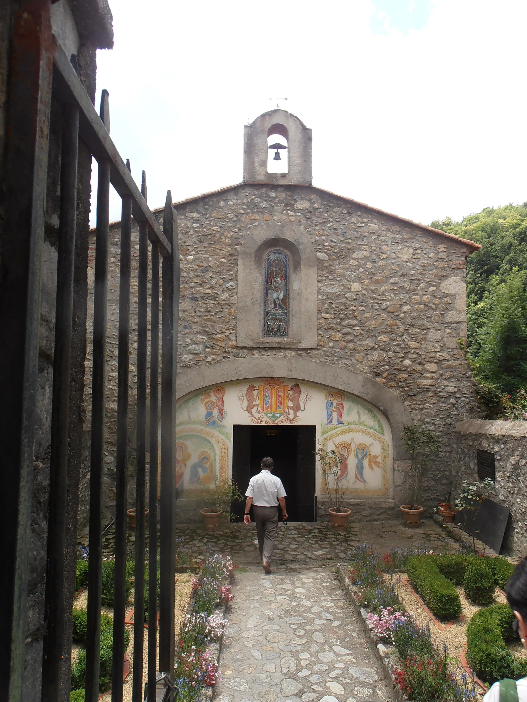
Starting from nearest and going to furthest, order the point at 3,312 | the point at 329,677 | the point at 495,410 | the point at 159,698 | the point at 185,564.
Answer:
the point at 3,312, the point at 159,698, the point at 329,677, the point at 185,564, the point at 495,410

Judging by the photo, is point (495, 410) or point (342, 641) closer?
point (342, 641)

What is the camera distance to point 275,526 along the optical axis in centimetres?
664

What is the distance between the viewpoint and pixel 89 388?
863 cm

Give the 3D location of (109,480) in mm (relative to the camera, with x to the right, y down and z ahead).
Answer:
(-2824, 2382, 8523)

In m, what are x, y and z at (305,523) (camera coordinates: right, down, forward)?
(0.79, 3.29, 8.84)

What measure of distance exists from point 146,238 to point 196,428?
303 inches

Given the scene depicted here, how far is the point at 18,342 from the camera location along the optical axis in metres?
0.80

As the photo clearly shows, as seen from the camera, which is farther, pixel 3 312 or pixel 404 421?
pixel 404 421

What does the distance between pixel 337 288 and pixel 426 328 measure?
1919 millimetres

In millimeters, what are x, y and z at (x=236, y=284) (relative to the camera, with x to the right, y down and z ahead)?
(-531, -1315, 9156)

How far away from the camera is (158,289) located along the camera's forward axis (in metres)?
1.91

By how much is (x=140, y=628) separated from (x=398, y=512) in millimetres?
8151

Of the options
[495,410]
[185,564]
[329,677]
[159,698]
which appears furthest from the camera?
[495,410]

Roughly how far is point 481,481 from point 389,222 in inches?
204

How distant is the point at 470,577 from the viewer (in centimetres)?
546

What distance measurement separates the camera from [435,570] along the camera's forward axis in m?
5.73

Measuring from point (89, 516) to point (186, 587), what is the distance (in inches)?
207

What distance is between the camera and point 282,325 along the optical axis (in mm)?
9281

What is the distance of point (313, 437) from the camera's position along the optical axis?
921 centimetres

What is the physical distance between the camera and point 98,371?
4.17 ft

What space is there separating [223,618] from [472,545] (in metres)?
4.27

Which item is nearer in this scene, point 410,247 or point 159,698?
point 159,698
